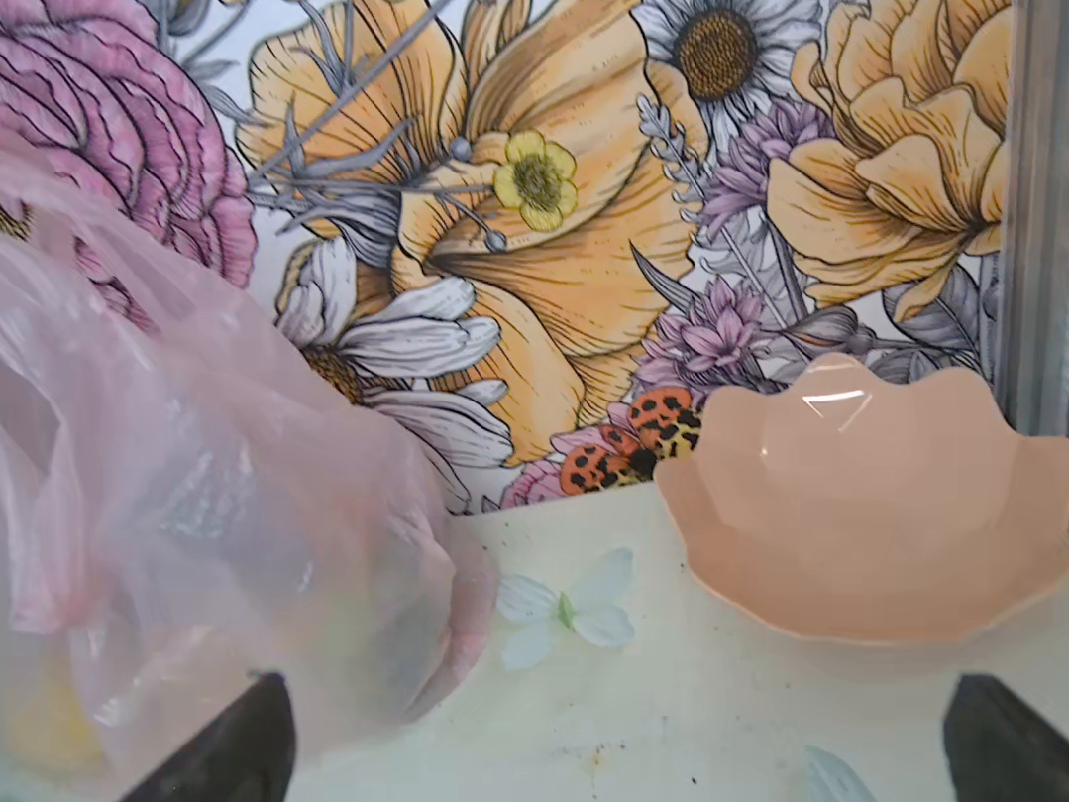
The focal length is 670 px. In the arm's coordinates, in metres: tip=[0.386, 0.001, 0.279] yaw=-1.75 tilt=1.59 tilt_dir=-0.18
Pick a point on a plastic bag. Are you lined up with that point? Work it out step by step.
Plastic bag: pixel (188, 524)
Spot straight below the gripper: below the image
Offset right in the image ≈ -0.239 m
Offset up in the image ≈ 0.196 m
Image right, in the arm's axes = (cos(yaw), sin(yaw)) = (cos(-1.75), sin(-1.75)) = (-0.178, -0.984)
Image up, in the arm's axes = (-sin(yaw), cos(yaw)) = (0.984, -0.178)
Move = offset right × image right + offset up × image up = -0.239 × (-0.178, -0.984) + 0.196 × (0.984, -0.178) = (0.235, 0.200) m
Target = tip + move = (0.386, 0.001) + (0.235, 0.200) = (0.621, 0.201) m
Length of the move = √(0.235² + 0.200²) = 0.309 m
Lined up (within 0.02 m)? 0.309 ≥ 0.02, so no
